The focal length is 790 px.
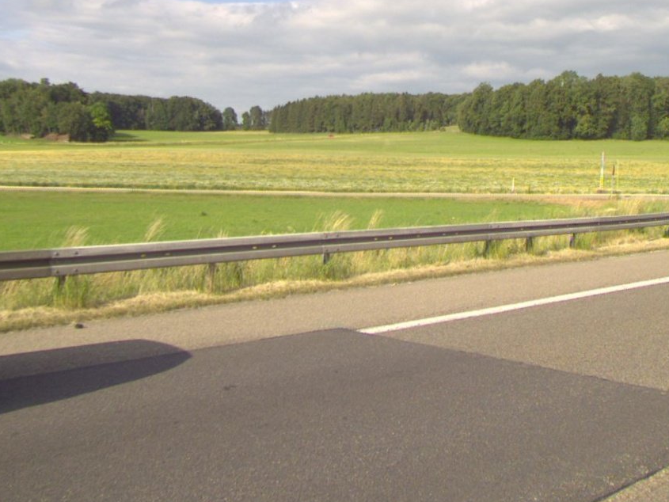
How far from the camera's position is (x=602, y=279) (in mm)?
11967

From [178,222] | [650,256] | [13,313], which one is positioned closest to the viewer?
[13,313]

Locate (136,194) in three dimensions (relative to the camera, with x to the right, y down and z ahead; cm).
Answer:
(-1637, -458, 6545)

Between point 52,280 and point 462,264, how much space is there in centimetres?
687

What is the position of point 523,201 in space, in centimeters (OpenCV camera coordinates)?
(1450, -366, 5965)

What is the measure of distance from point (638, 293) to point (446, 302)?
2.86 m

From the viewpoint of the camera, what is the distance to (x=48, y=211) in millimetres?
49639

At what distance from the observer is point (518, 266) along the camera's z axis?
543 inches

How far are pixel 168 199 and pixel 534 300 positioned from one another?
54601 mm

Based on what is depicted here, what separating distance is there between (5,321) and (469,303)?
527cm

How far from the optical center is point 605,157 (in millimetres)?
67086

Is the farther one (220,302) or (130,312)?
(220,302)

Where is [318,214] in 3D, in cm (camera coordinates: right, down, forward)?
(-96, -216, 4780)

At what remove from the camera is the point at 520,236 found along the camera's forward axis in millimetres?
15318

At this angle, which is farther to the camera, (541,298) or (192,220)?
(192,220)

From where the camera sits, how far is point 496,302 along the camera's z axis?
32.9 feet

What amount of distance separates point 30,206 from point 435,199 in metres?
29.4

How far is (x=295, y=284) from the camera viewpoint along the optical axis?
10.9 m

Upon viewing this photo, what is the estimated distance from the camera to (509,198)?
6083 cm

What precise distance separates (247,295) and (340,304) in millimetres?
1324

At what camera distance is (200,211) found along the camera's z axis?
5003 cm

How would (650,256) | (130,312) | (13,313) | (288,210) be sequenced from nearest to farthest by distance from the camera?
1. (13,313)
2. (130,312)
3. (650,256)
4. (288,210)

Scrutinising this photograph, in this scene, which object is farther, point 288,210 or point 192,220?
point 288,210
